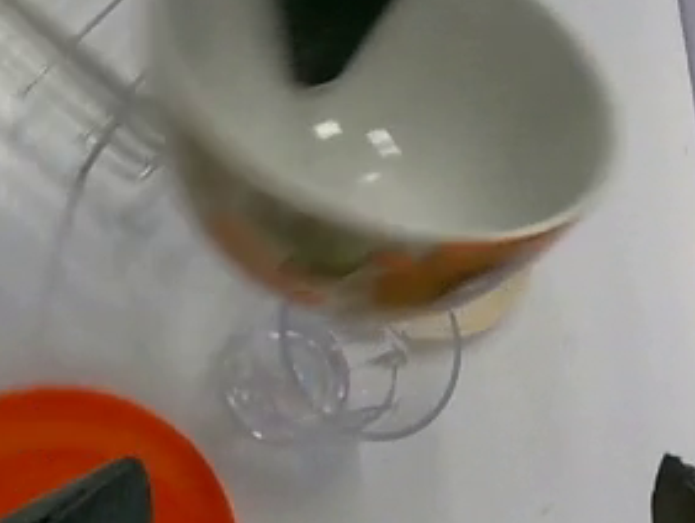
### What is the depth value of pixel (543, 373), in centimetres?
54.4

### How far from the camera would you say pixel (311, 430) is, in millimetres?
469

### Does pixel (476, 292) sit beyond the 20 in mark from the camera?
No.

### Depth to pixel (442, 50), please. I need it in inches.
11.4

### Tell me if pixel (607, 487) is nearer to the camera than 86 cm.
Yes.

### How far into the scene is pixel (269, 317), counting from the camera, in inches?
18.8

